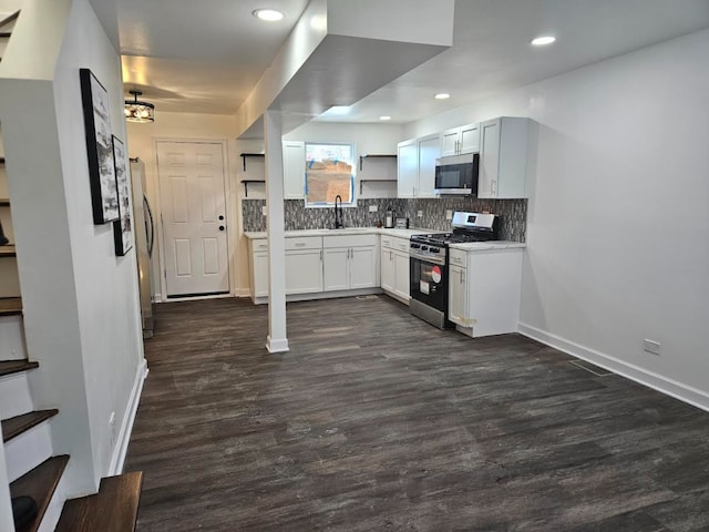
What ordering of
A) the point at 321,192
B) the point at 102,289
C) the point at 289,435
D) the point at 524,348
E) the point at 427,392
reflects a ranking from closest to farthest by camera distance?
the point at 102,289 → the point at 289,435 → the point at 427,392 → the point at 524,348 → the point at 321,192

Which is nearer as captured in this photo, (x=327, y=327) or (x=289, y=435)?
(x=289, y=435)

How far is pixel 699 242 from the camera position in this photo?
301 cm

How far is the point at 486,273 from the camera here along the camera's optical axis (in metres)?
4.47

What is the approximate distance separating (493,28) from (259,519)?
9.84ft

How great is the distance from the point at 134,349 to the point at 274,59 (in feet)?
7.73

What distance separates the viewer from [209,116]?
6.05 m

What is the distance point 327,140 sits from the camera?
21.4ft

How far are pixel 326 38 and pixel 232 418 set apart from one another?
2305 millimetres

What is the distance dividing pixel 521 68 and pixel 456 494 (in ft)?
10.8

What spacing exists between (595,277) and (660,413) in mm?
1215

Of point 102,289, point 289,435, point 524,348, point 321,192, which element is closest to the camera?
point 102,289

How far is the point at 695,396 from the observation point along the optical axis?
3.07 metres

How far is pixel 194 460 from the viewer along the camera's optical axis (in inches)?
97.2

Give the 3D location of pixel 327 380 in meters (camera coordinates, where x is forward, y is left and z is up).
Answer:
(3.52, 0.21, -0.89)

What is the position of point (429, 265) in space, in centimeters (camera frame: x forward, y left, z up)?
(499, -83, 1)

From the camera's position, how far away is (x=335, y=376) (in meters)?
3.60

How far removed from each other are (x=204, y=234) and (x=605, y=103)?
16.2 feet

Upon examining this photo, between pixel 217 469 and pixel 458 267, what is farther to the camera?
pixel 458 267

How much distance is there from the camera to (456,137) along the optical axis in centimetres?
496

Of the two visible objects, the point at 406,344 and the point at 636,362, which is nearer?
the point at 636,362

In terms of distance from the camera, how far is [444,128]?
574 cm

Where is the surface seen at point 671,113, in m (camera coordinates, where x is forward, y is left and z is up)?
(3.12, -2.19, 1.05)
